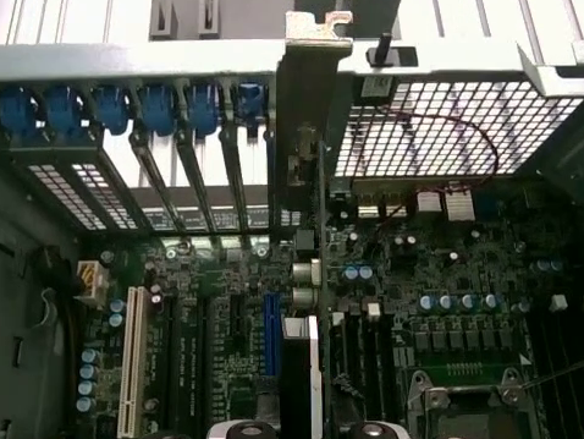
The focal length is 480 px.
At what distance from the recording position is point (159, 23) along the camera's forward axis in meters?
0.38

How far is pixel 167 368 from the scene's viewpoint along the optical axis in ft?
0.92

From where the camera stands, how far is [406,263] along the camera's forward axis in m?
0.31

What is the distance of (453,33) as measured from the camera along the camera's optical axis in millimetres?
420

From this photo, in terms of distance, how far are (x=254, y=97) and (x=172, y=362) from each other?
0.542 ft

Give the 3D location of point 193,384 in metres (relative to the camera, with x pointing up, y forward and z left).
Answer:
(-0.098, 0.279, 0.058)

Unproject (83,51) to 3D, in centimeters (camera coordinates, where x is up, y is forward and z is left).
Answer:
(6.4, 18.4, 7.9)

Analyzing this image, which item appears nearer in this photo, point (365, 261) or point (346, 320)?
point (346, 320)

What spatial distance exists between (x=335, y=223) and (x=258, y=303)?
74 mm

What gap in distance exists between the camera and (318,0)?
1.162 feet

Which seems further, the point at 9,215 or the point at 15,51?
the point at 9,215

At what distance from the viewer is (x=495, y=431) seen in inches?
10.72

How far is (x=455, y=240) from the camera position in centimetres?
31.9

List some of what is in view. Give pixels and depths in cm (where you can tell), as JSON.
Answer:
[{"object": "gpu", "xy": [302, 398]}, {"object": "motherboard", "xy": [197, 349], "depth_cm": 28.6}, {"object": "silver bracket", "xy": [313, 81]}]

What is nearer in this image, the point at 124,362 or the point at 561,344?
the point at 124,362

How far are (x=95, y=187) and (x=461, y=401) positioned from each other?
23.9cm

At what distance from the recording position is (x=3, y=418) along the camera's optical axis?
213 millimetres

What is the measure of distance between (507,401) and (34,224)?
28.3 cm
